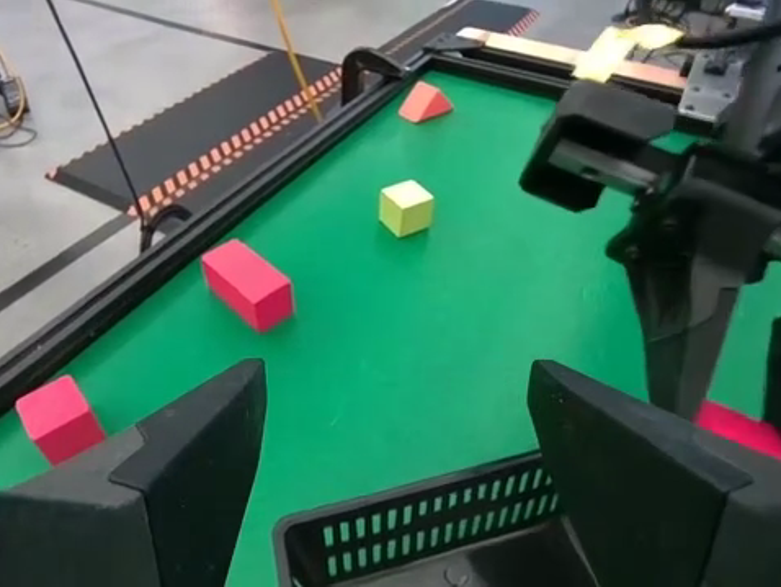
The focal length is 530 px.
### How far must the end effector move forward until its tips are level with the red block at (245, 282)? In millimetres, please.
231mm from the fingertips.

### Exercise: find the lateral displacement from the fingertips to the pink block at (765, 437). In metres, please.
Something like 0.129m right.

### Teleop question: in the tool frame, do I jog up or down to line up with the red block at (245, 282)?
Move down.

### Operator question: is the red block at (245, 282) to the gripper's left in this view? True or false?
true

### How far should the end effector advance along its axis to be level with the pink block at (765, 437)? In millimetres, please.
The pink block at (765, 437) is 53mm ahead.

